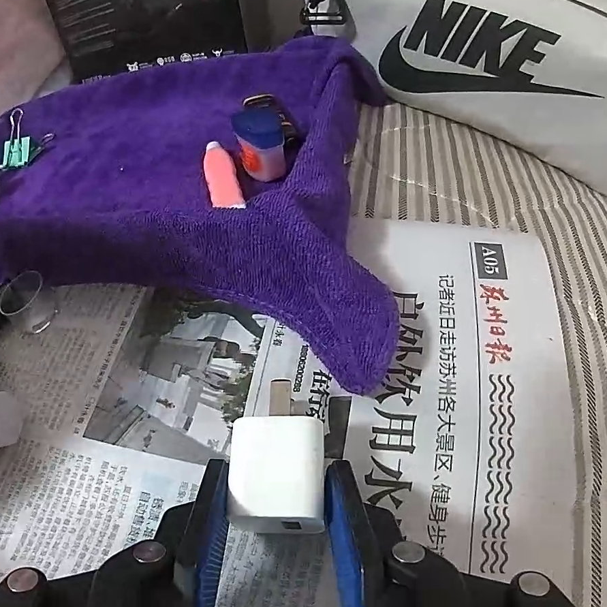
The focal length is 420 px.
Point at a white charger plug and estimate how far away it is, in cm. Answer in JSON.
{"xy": [275, 467], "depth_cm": 10.4}
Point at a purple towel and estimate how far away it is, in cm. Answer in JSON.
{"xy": [97, 196], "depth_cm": 22.3}
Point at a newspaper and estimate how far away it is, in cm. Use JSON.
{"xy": [460, 445], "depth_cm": 12.3}
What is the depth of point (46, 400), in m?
0.156
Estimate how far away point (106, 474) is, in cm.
13.6
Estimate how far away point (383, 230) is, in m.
0.178
